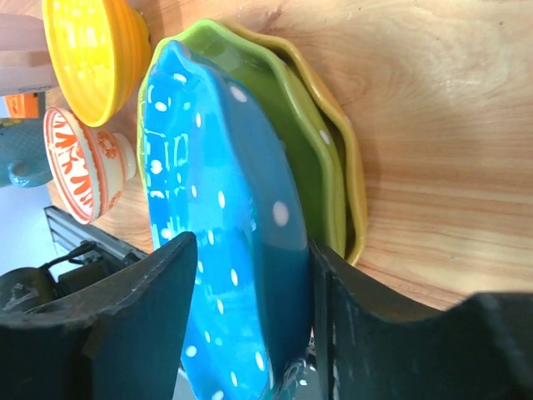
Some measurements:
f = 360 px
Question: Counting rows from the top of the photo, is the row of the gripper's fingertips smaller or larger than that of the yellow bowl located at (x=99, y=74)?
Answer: The row number is larger for the gripper's fingertips.

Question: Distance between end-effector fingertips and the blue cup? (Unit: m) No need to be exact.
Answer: Looks like 0.39 m.

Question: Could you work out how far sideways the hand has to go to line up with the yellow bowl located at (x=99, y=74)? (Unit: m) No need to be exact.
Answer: Estimate: 0.14 m to the left.

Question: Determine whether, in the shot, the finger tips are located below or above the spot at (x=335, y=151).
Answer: In the shot, the finger tips are below the spot at (x=335, y=151).

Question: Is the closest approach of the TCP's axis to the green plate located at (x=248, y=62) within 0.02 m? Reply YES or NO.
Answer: NO

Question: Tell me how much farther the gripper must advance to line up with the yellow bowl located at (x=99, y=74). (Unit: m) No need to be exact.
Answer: 0.20 m ahead.

